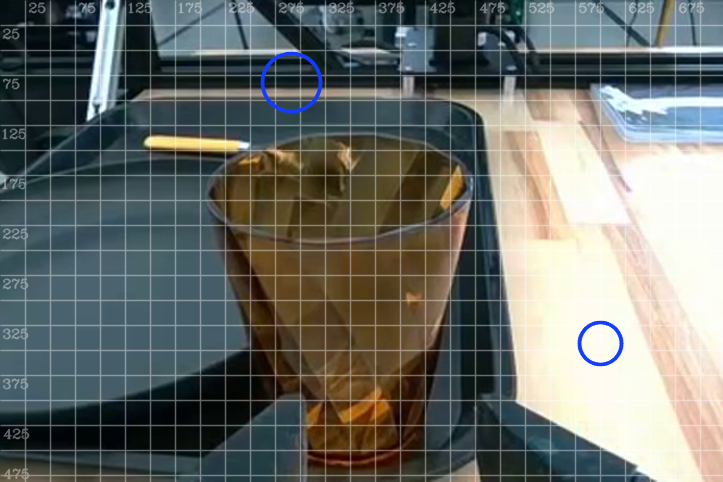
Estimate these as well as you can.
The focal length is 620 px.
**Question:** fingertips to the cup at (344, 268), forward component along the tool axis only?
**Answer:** 3.1 inches

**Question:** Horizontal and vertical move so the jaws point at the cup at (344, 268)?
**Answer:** left 0.4 inches, up 0.2 inches

